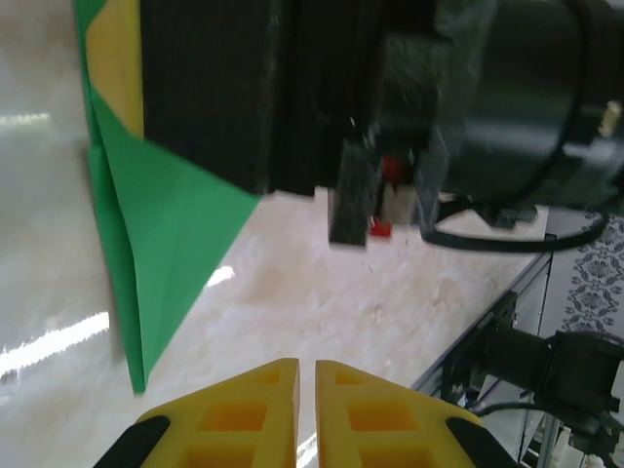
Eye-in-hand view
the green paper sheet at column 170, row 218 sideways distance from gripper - left by 5.3 cm
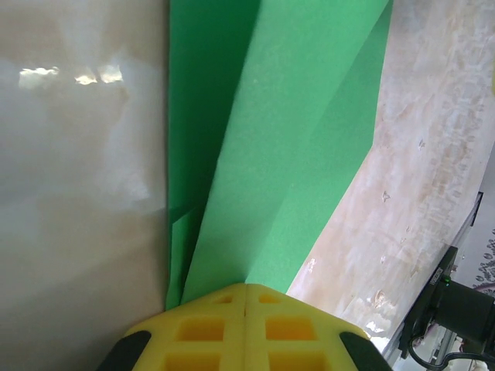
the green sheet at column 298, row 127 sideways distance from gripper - right by 1.2 cm
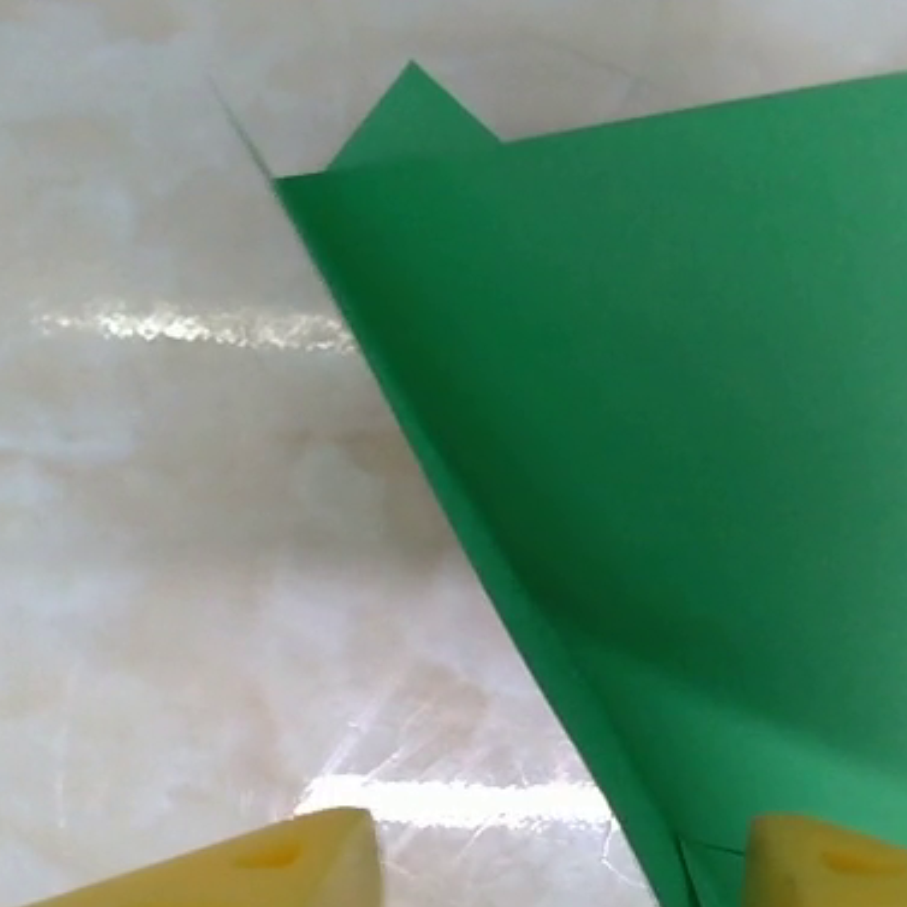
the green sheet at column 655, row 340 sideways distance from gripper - right by 1.1 cm
